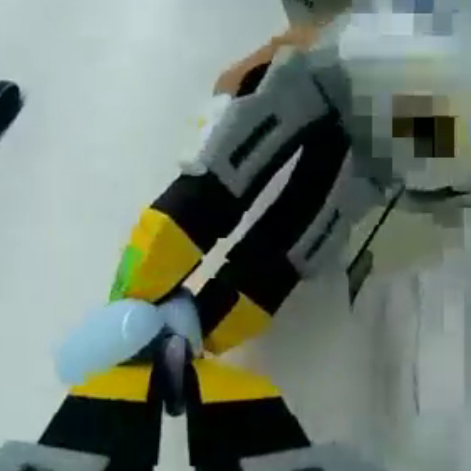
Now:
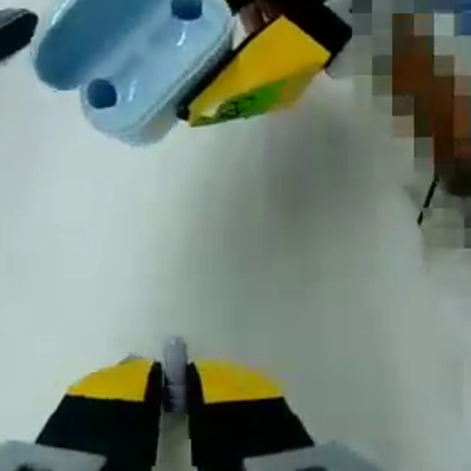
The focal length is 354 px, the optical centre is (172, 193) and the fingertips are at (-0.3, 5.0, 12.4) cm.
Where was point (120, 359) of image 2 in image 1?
[123, 361]
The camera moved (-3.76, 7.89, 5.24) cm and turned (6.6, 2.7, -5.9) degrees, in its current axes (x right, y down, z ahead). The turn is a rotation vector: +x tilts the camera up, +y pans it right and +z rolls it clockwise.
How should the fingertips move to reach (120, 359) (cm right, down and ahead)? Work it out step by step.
Same point in image 1: (123, 361)
Lens distortion: too large to triangulate
Depth ≈ 12.8 cm
Right of the camera ≈ -2.1 cm
Down from the camera ≈ 6.6 cm
Offset = (right, down, depth) − fingertips = (-2.1, 6.6, 12.8) − (-0.3, 5.0, 12.4) = (-1.8, 1.6, 0.4) cm
Would the fingertips close on that exact spot? maybe
